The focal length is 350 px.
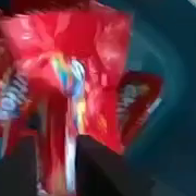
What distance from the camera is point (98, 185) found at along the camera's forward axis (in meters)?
0.08

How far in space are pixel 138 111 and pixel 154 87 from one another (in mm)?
20

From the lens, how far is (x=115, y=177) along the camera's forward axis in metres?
0.08

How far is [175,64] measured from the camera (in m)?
0.27

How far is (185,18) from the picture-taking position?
0.23 meters

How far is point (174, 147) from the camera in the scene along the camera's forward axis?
25.9cm

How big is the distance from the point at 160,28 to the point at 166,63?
27mm

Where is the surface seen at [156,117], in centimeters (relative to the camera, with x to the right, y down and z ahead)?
(4.1, 1.4, 27.4)

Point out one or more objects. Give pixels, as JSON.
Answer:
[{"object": "red candy packet", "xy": [64, 80]}]

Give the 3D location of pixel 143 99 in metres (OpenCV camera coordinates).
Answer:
(0.028, 0.001, 0.246)

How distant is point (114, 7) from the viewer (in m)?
0.25

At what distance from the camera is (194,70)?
25.8 cm

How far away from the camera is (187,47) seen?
0.25 m
